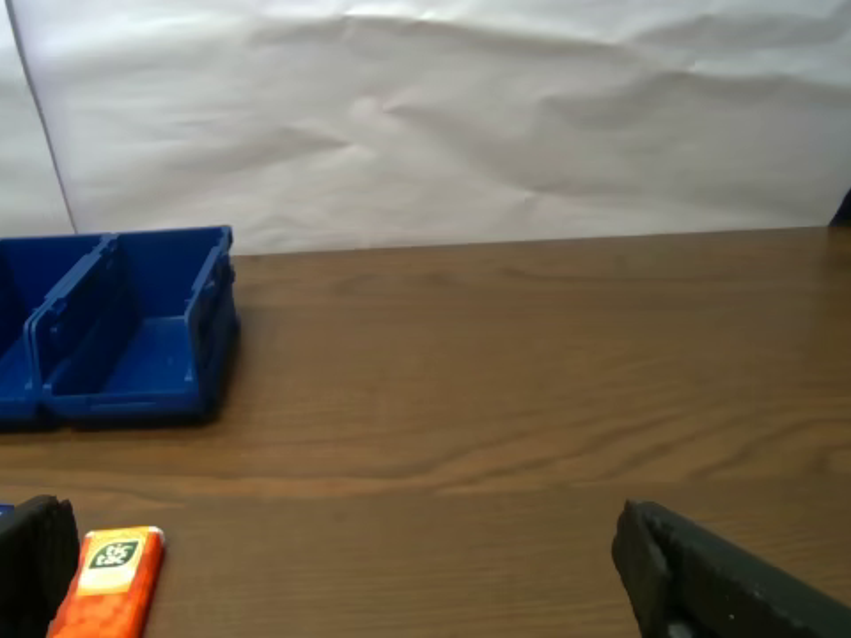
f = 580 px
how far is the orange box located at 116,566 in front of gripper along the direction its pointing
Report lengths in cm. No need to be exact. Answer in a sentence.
The fingertips would draw even with the orange box located at 116,566 after a forward move of 11 cm.
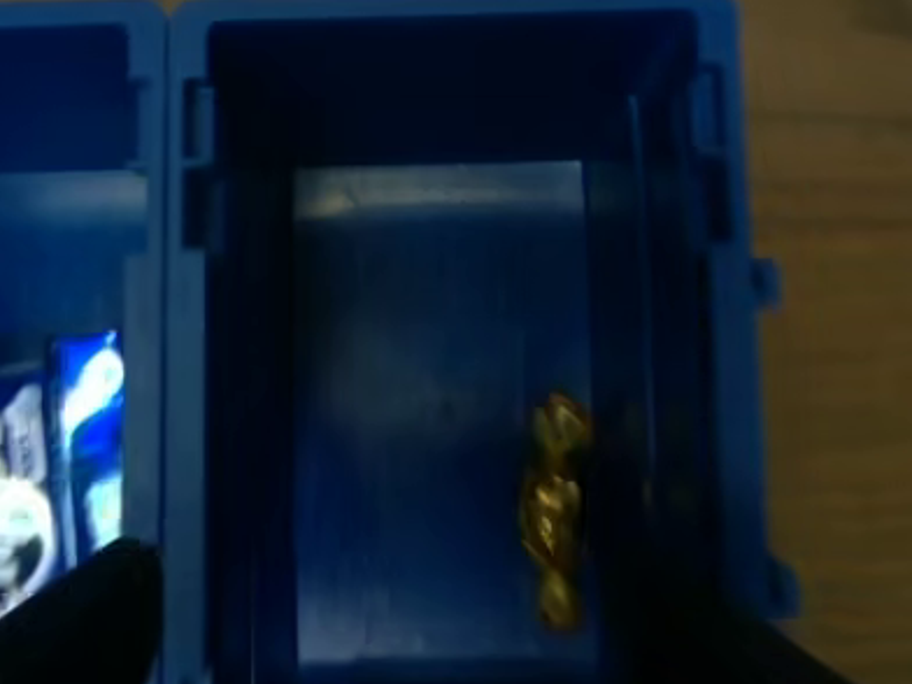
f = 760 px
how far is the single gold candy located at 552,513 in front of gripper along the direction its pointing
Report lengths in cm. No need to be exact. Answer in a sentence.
The fingertips would draw even with the single gold candy located at 552,513 after a forward move of 7 cm.
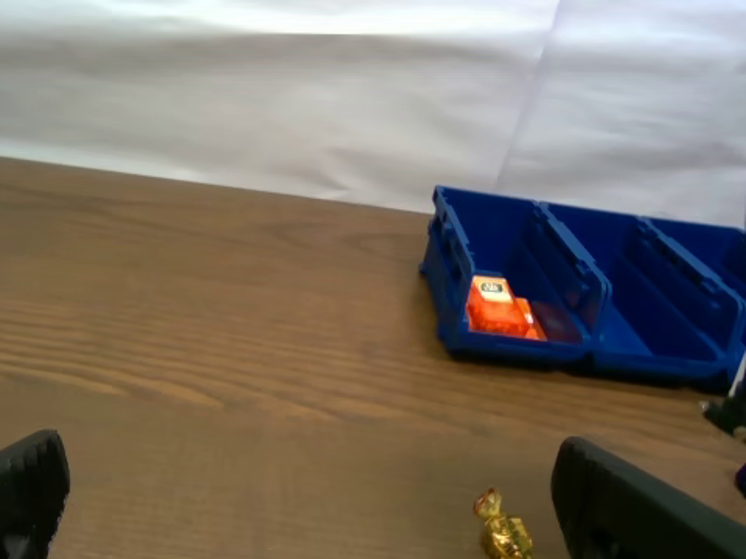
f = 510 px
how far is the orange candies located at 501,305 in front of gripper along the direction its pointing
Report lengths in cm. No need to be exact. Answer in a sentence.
The fingertips would draw even with the orange candies located at 501,305 after a forward move of 28 cm.
